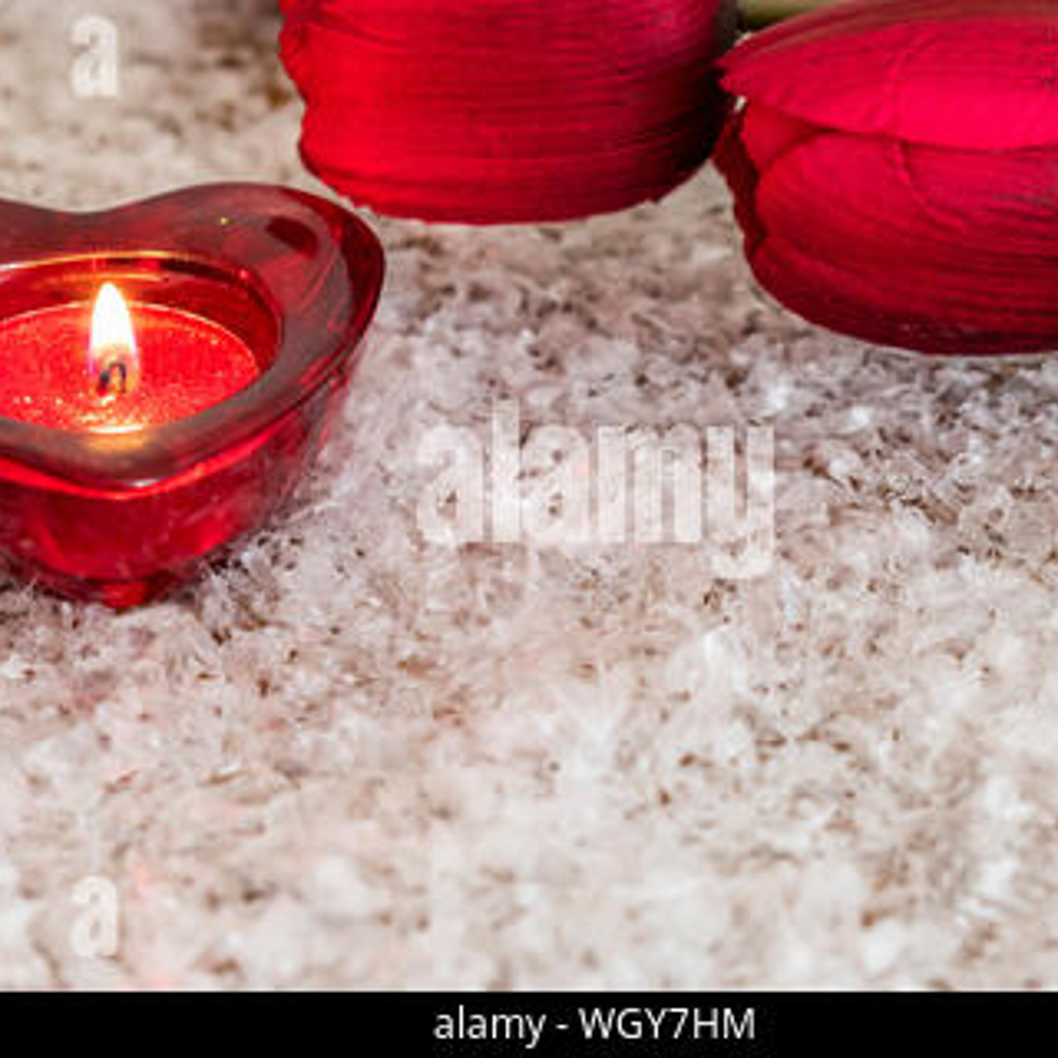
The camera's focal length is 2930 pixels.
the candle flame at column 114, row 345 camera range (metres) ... 0.344
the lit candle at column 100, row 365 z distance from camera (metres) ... 0.345
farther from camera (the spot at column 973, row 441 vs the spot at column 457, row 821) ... spot at column 973, row 441
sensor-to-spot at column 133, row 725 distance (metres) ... 0.331
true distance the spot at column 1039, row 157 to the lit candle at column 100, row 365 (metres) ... 0.116
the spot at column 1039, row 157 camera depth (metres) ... 0.356
